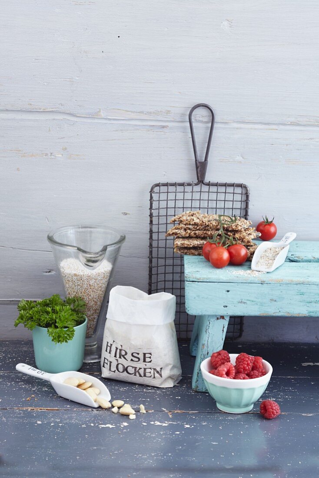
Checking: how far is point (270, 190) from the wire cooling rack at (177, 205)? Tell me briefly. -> It's about 13.1cm.
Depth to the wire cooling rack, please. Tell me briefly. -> It's 104.4cm away.
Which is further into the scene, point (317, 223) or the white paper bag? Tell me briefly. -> Point (317, 223), it's more distant.
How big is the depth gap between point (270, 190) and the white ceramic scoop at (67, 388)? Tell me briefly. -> Roughly 15.8cm farther from the camera.
